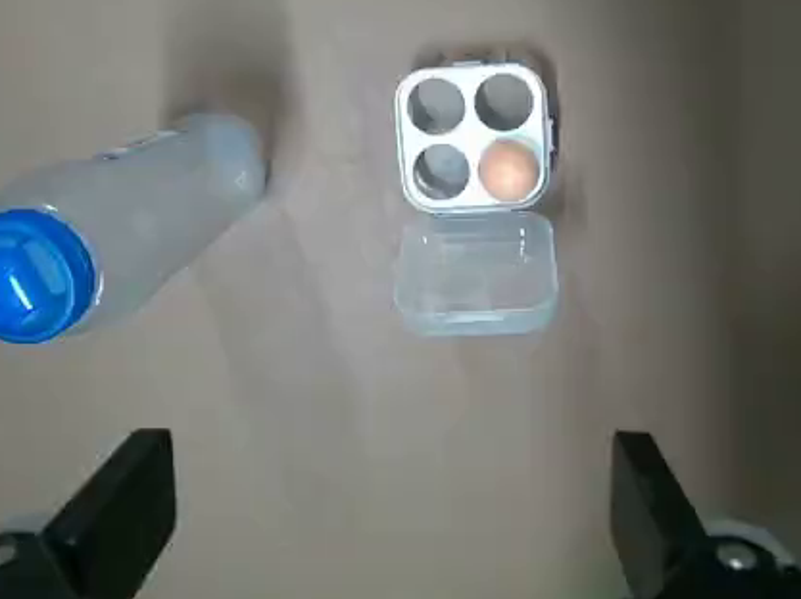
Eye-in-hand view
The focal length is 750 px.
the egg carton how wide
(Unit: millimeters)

109

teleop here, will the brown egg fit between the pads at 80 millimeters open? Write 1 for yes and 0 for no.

1

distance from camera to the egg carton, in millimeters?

530

